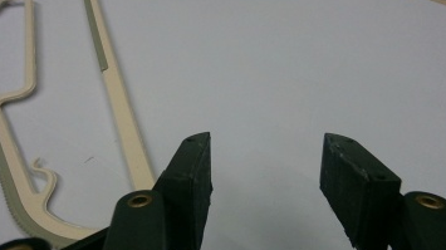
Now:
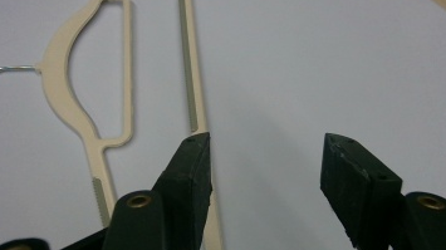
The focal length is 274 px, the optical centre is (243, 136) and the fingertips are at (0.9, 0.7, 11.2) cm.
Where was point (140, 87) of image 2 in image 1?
[44, 54]
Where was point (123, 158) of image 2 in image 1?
[24, 107]
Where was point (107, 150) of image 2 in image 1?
[5, 104]
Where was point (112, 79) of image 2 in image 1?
[13, 53]
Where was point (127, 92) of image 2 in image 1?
[30, 59]
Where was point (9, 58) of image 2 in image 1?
out of view
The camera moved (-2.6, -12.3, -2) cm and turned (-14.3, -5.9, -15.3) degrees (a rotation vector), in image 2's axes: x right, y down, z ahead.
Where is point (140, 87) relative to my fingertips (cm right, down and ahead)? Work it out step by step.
Same point in image 1: (44, 54)
Lens distortion: small
With the camera's turn undone = (44, 54) rotated by (14.3, 5.9, 15.3) degrees = (100, -71)
Disparity in y = -71 - 87 = -158 px
Pixels from centre = -71 - 136 = -207 px
Depth = (focal length × move down - pixels from centre × move ahead) / disparity = (274 × (-12.3) - (-207) × (-2)) / (-158) = (-3370.2 - 414) / (-158) = -3784.2 / (-158) = 24.0 cm
Right of the camera = (x - centre x) × depth / focal length = (140 - 243) × 24.0 / 274 = -9.0 cm
Down from the camera = (y - centre y) × depth / focal length = (87 - 136) × 24.0 / 274 = -4.3 cm
Offset = (right, down, depth) - fingertips = (-9.0, -4.3, 24.0) - (0.9, 0.7, 11.2) = (-9.9, -5.0, 12.8) cm
Would closing now pinch that exact spot? no
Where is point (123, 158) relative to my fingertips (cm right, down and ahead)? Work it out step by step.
Same point in image 1: (24, 107)
Lens distortion: small
With the camera's turn undone = (24, 107) rotated by (14.3, 5.9, 15.3) degrees = (75, -15)
Disparity in y = -15 - 158 = -173 px
Pixels from centre = -15 - 136 = -151 px
Depth = (focal length × move down - pixels from centre × move ahead) / disparity = (274 × (-12.3) - (-151) × (-2)) / (-173) = (-3370.2 - 302) / (-173) = -3672.2 / (-173) = 21.2 cm
Right of the camera = (x - centre x) × depth / focal length = (123 - 243) × 21.2 / 274 = -9.3 cm
Down from the camera = (y - centre y) × depth / focal length = (158 - 136) × 21.2 / 274 = 1.7 cm
Offset = (right, down, depth) - fingertips = (-9.3, 1.7, 21.2) - (0.9, 0.7, 11.2) = (-10.2, 1.0, 10.0) cm
Would closing now pinch that exact spot? no
